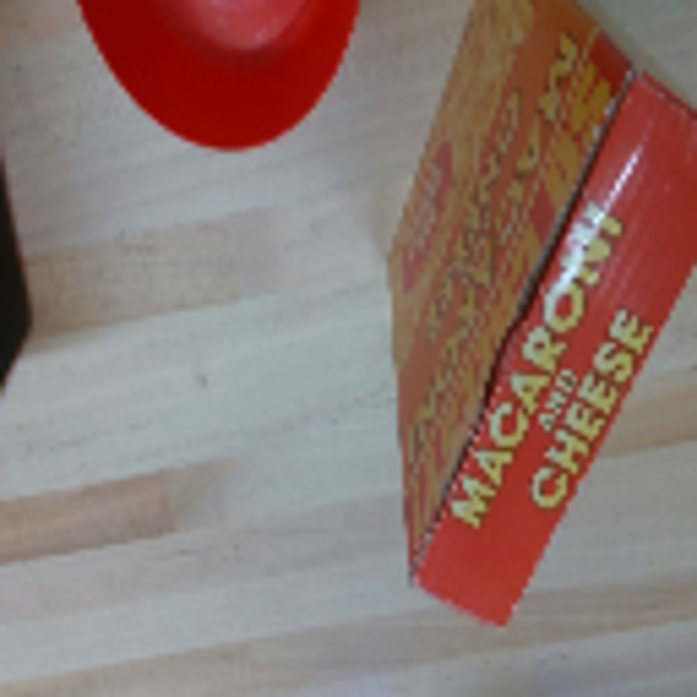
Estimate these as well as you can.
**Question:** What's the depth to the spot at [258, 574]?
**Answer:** Approximately 41 cm

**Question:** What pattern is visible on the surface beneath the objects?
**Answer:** The surface has a pale wood-grain pattern with light and darker brown bands.

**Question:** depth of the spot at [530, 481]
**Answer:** Approximately 20 cm

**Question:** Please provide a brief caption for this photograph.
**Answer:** Macaroni and cheese box on a wooden surface

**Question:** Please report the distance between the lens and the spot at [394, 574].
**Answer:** Approximately 41 cm

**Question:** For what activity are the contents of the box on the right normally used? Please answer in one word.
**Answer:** Eating

